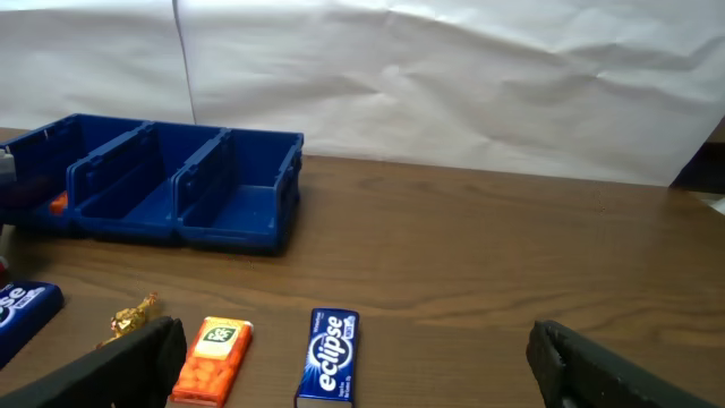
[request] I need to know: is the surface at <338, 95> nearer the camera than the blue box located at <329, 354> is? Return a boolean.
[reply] False
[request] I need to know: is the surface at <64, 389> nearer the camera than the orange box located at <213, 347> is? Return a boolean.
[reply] True
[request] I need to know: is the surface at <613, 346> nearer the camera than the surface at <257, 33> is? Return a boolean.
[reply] True
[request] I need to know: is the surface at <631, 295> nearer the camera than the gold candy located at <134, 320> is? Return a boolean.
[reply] False
